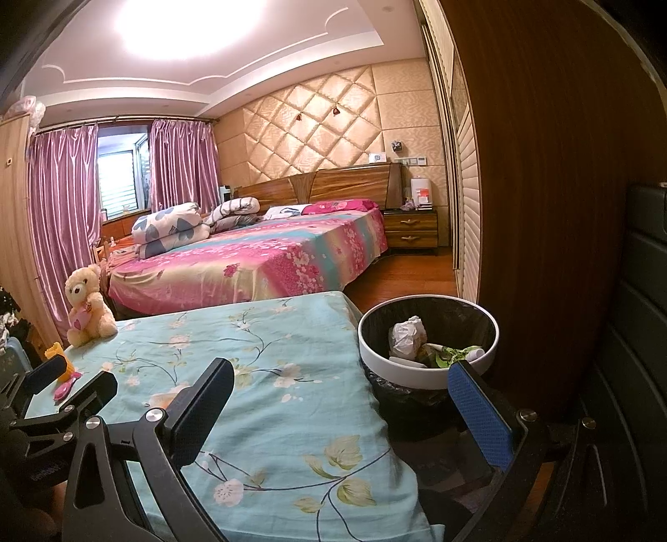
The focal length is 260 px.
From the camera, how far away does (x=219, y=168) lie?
3.085m

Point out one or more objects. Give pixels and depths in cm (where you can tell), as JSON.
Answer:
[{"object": "waste bin", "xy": [421, 377], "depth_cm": 27.9}, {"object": "crumpled paper", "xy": [407, 336]}]

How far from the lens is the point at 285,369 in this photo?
0.307 metres

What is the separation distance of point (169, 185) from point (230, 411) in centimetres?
316.8

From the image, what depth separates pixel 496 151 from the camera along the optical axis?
0.404 meters

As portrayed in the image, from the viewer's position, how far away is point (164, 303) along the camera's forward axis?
3.372 feet

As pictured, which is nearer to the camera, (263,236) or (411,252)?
(263,236)

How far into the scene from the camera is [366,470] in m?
0.182

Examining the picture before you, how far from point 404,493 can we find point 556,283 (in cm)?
52.9

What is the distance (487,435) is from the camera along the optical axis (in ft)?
0.230

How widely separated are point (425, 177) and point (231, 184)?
8.150ft

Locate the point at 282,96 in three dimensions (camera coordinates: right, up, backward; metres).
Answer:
(-0.707, 2.327, -2.456)

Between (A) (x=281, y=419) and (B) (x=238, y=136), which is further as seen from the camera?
(B) (x=238, y=136)

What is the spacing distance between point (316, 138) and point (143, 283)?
2320mm

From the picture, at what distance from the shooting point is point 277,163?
2.782 metres

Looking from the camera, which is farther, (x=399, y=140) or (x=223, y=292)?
(x=399, y=140)

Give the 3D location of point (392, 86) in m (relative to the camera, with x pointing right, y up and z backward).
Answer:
(0.555, 2.127, -2.080)

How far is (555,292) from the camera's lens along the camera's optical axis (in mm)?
427
